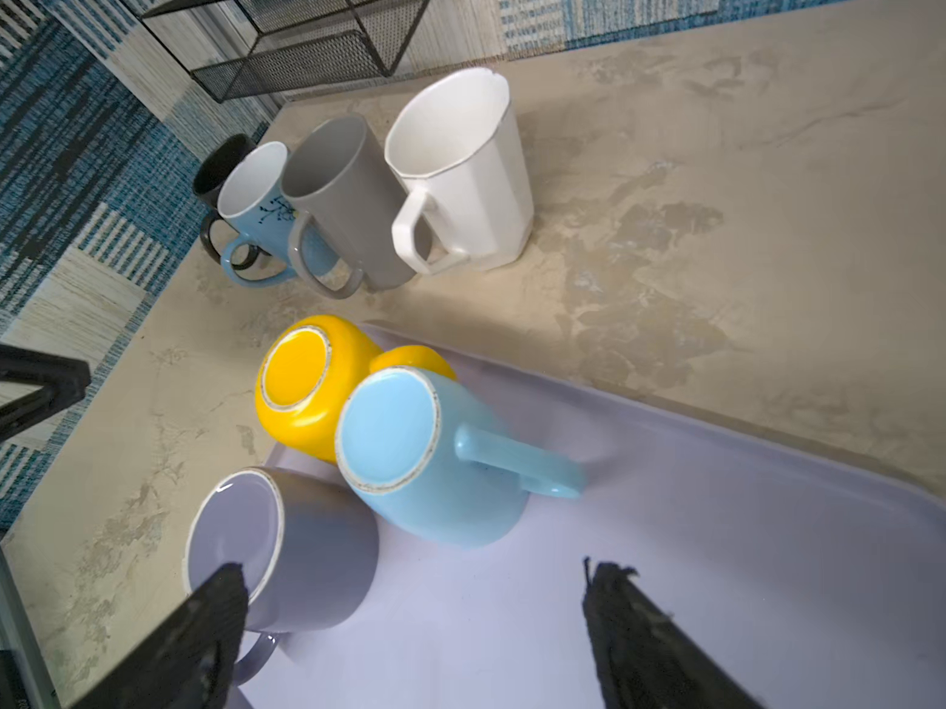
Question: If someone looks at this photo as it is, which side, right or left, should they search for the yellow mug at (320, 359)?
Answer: left

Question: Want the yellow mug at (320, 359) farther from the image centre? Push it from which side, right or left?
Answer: right

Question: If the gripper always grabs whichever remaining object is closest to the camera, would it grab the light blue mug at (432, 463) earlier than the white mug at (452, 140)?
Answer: yes

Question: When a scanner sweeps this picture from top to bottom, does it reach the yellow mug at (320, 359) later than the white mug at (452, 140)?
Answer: yes

